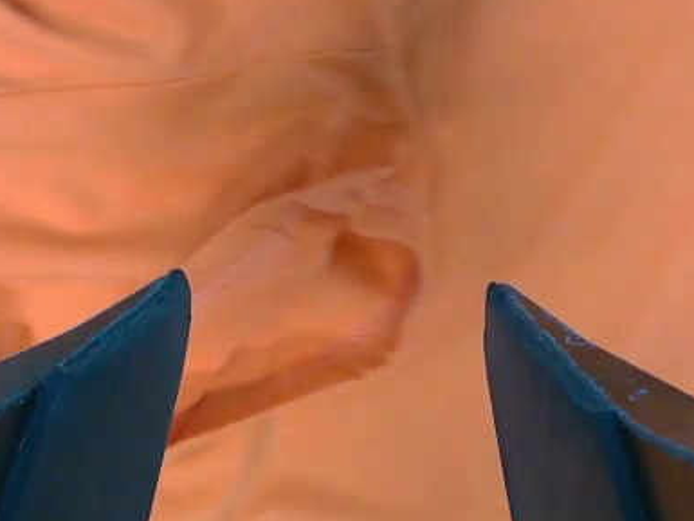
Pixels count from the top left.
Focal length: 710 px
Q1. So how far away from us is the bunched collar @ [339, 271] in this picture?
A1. 0.254 metres.

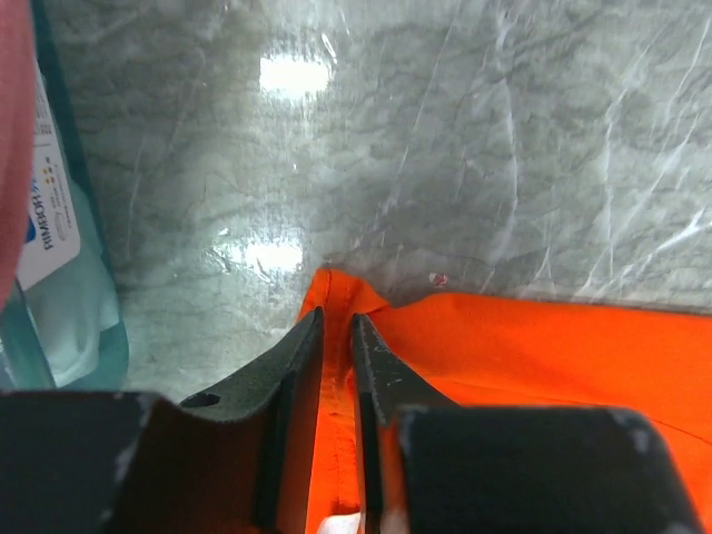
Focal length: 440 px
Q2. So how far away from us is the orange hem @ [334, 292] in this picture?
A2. 0.170 metres.

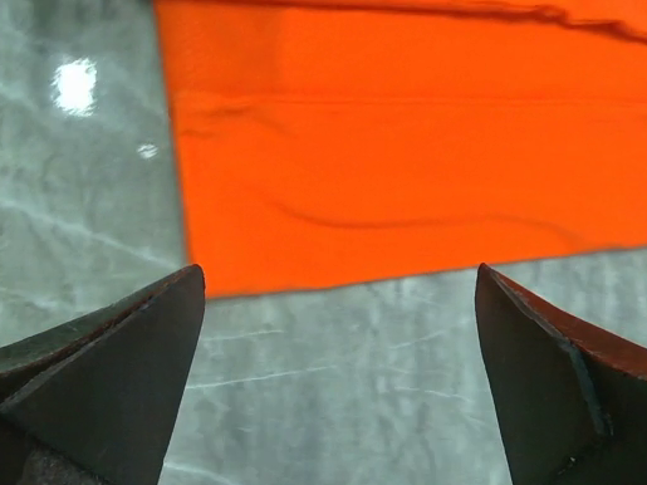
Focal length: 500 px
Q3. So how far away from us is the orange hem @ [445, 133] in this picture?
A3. 0.269 metres.

